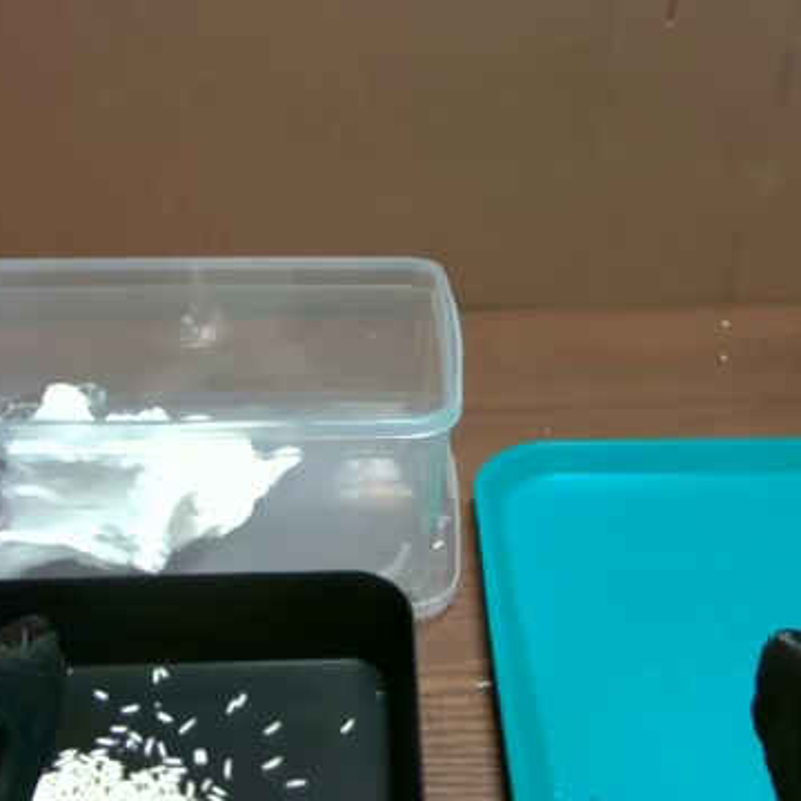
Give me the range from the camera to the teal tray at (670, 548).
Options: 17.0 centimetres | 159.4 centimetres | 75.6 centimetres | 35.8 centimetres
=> 35.8 centimetres
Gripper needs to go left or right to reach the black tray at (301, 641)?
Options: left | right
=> left
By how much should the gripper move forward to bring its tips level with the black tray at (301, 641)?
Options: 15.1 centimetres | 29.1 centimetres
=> 15.1 centimetres
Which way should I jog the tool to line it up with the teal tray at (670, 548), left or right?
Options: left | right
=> right
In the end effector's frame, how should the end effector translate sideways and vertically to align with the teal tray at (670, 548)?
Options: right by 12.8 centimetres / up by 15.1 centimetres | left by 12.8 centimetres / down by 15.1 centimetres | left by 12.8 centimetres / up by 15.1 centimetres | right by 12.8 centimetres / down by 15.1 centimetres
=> right by 12.8 centimetres / down by 15.1 centimetres
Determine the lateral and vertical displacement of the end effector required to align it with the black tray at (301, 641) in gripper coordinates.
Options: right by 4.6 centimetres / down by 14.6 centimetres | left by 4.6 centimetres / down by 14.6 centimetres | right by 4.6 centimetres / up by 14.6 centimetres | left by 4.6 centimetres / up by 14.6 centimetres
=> left by 4.6 centimetres / down by 14.6 centimetres
